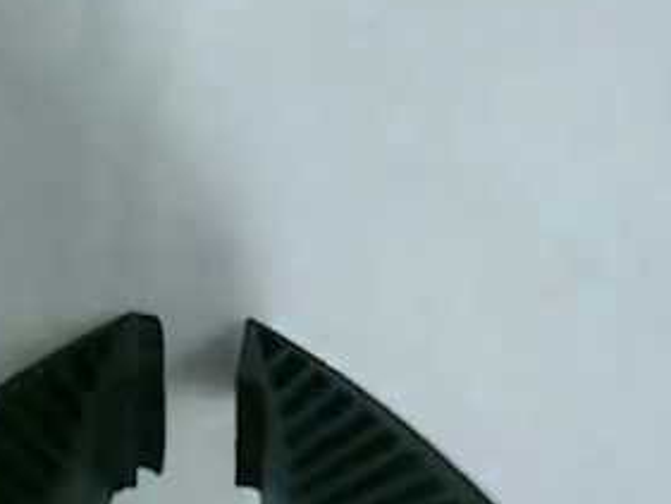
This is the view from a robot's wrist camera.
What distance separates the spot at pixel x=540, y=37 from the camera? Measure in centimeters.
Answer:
11.2
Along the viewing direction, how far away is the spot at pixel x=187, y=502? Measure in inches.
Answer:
4.9
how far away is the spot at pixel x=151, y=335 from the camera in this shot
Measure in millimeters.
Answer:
113
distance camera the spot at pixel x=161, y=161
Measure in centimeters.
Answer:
10.9
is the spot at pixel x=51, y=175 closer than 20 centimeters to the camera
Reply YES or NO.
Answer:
YES
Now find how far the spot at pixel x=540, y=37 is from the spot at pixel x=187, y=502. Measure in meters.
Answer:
0.065
